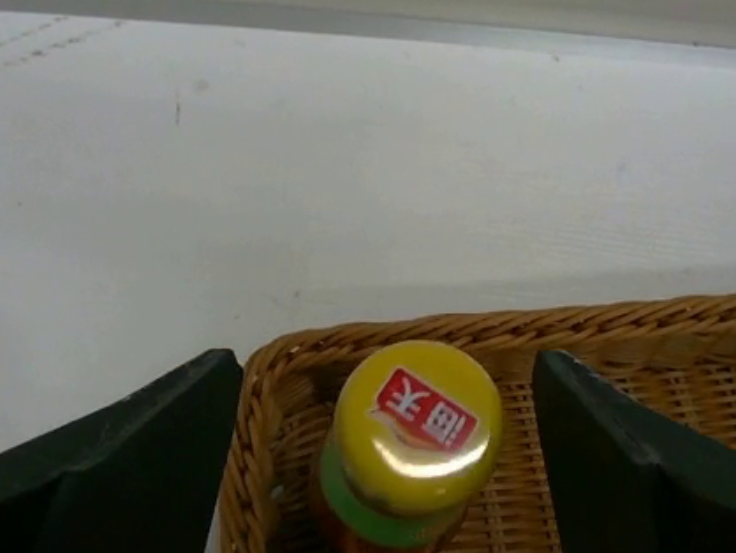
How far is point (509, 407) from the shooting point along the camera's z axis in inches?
12.63

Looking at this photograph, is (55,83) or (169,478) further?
(55,83)

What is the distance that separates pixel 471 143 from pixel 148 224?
0.183 m

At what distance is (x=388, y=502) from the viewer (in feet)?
0.431

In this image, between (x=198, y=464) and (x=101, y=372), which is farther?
(x=101, y=372)

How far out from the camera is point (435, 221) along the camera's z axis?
14.64 inches

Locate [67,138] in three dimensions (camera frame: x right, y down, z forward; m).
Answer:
(-0.168, -0.077, 0.394)

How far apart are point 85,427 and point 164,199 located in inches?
11.48

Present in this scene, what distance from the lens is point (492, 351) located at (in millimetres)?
284

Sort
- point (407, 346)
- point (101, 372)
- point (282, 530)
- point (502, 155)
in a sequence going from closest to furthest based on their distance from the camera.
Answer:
point (407, 346)
point (282, 530)
point (101, 372)
point (502, 155)

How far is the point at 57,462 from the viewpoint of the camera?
0.287ft

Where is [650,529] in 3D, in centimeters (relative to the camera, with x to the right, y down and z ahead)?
(3.3, 3.0, 7.8)

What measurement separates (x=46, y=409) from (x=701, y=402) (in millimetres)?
314

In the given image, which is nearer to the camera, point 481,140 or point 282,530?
point 282,530

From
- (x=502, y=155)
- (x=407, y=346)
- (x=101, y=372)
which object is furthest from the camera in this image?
(x=502, y=155)

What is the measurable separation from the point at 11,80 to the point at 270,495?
0.298 m

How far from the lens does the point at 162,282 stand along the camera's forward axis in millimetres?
358

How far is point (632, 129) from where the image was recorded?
0.397 metres

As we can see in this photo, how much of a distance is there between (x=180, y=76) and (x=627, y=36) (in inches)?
10.95

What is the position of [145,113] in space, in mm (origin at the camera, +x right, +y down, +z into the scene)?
(-127, -93, 401)

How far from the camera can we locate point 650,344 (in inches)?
11.56

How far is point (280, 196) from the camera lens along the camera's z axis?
378mm

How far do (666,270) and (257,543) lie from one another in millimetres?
250
